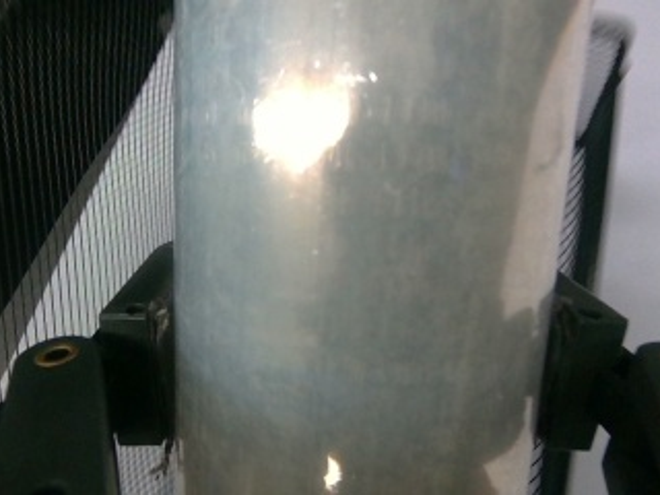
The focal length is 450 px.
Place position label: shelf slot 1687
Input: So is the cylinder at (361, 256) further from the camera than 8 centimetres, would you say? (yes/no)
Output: no
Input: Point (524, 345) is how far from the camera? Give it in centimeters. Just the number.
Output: 7.0
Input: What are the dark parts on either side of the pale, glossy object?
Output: The gripper's fingers
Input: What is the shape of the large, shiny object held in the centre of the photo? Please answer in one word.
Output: Cylindrical
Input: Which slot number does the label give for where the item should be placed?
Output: The label gives slot number 1687.
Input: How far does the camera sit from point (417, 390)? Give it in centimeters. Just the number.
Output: 6.2
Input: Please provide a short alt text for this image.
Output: A shiny grey-white cylinder is held between two black gripper fingers, with mesh material behind it.
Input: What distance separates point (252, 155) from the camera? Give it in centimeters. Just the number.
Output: 5.8
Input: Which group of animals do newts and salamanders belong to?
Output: Amphibians
